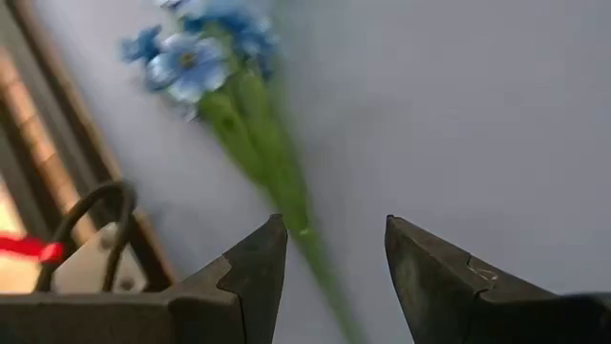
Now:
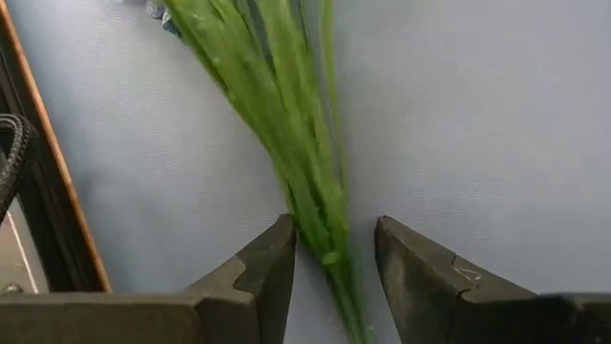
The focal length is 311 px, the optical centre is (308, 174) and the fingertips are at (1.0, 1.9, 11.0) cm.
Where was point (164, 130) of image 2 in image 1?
[198, 177]
